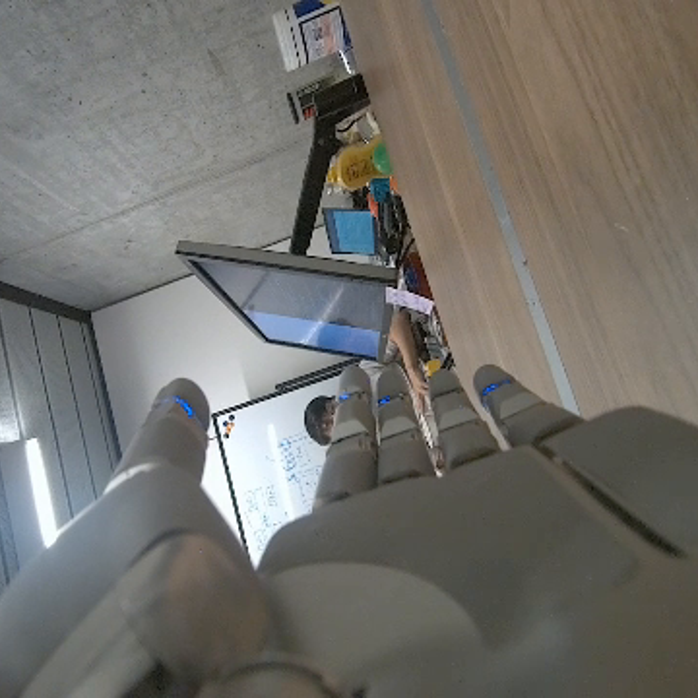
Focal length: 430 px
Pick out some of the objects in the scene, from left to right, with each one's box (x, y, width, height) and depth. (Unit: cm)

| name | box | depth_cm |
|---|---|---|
| black computer monitor | [176, 242, 221, 117] | 84.4 |
| whiteboard | [215, 376, 124, 188] | 213.6 |
| black monitor arm | [289, 76, 79, 180] | 69.1 |
| yellow container | [328, 138, 58, 52] | 112.3 |
| white paper | [386, 287, 48, 29] | 70.0 |

